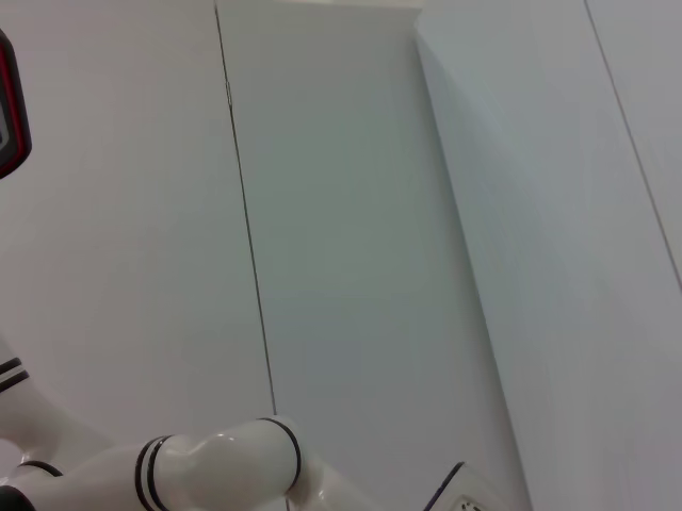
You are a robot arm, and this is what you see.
What's the depth of the surface at (524, 209) in this frame? Use cm. A rough figure will do.
94cm.
If I'm looking through this camera, how far away is the surface at (480, 60)? Use cm. A rough figure will do.
103cm.
the depth at the surface at (236, 390)? Use cm. A rough figure will do.
95cm.
Camera-to-surface at (115, 120) range? Use cm. A rough figure will do.
101cm.
What's the z-distance of the surface at (463, 389) from the camera? Use cm. A rough figure will do.
104cm.
The surface at (344, 378): more than 200cm from the lens or not? Reply YES or NO.
NO.
How far is the surface at (236, 390) to the surface at (115, 120)? Use cm. A rough figure will do.
46cm.
